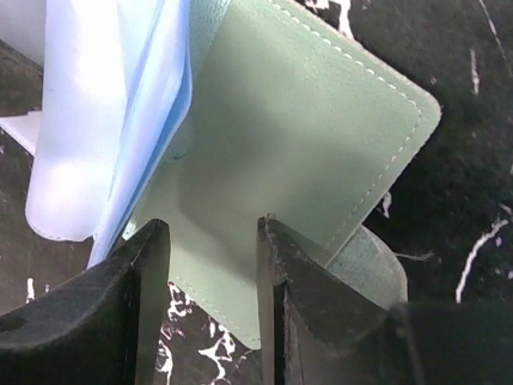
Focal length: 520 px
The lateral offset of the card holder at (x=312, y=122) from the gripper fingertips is 3 centimetres to the right.
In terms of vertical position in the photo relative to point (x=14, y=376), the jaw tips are further up.
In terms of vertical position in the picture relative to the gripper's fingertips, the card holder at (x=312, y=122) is further up.
